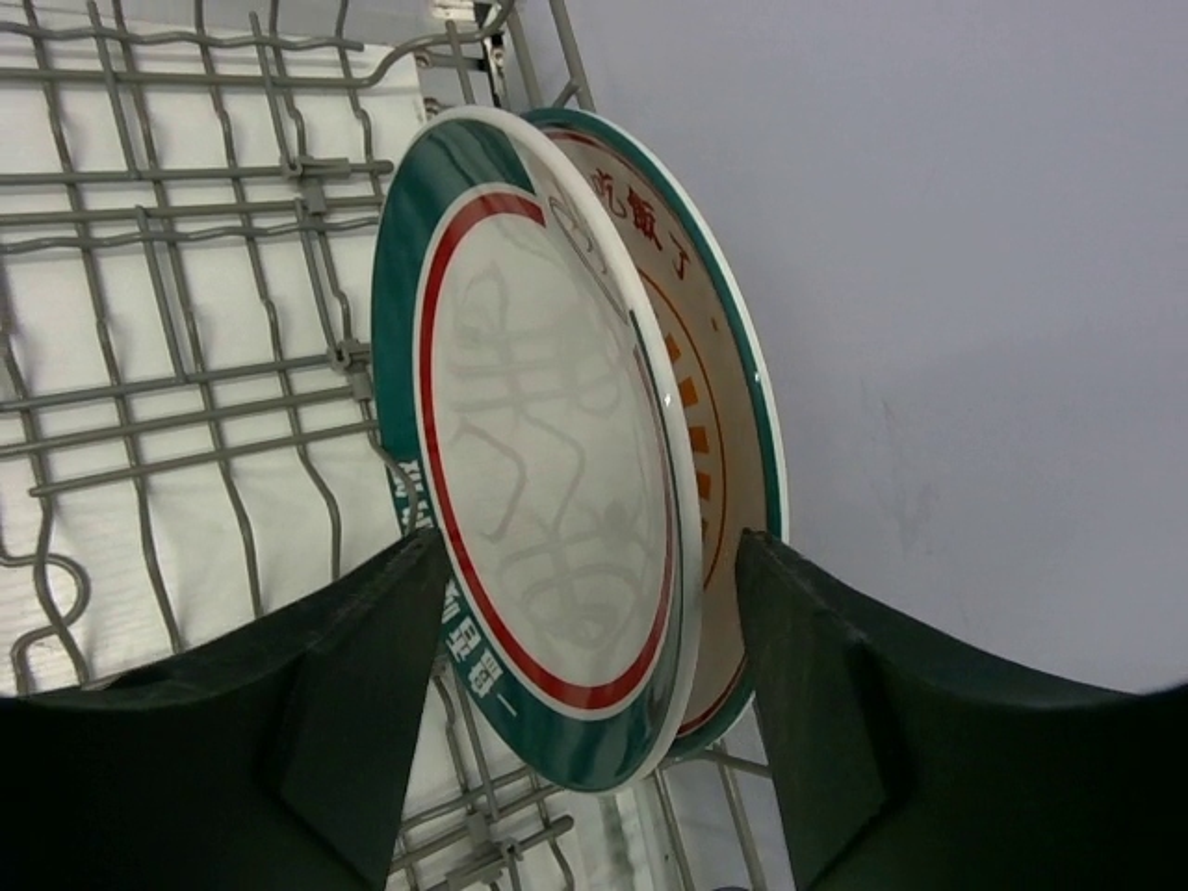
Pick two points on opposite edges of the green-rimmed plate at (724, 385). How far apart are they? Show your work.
Physical size ≈ 13.6 cm
Opposite edges: (621, 131), (750, 696)
Size in the image = √((750 − 621)² + (696 − 131)²) = 580 px
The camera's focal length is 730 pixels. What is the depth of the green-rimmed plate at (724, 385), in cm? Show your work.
Depth = focal length × physical size ÷ size in the image = 730 × 13.6 ÷ 580 = 17.1 cm
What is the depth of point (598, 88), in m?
0.33
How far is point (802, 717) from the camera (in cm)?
10.3
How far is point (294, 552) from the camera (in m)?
0.29
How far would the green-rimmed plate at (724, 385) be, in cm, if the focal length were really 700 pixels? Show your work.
Depth = focal length × physical size ÷ size in the image = 700 × 13.6 ÷ 580 = 16.4 cm
